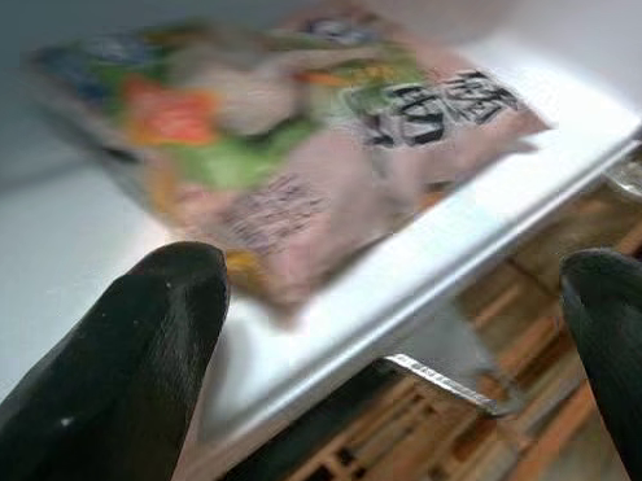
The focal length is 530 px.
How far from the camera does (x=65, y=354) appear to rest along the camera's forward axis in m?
0.066

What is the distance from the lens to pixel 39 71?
177 millimetres

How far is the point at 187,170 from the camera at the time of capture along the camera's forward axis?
143 millimetres

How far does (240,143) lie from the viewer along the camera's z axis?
0.148 metres

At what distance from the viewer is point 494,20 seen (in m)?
0.286

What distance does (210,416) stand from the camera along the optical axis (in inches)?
4.93

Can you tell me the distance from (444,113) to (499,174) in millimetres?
47

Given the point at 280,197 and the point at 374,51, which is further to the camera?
the point at 374,51

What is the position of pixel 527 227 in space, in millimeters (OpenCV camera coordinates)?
(77, -5, 190)

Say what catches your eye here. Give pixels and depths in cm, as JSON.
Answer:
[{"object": "packet", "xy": [314, 135], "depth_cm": 15.3}]

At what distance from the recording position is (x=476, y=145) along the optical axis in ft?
0.585

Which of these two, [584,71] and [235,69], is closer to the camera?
[235,69]

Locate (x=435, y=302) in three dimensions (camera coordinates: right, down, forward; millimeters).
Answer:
(36, 20, 163)

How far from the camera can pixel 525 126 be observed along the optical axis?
193mm

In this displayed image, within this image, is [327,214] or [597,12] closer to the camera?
[327,214]

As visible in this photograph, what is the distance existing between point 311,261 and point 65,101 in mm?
99

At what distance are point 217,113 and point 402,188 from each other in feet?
0.195

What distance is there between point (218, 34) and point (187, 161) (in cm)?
7.1
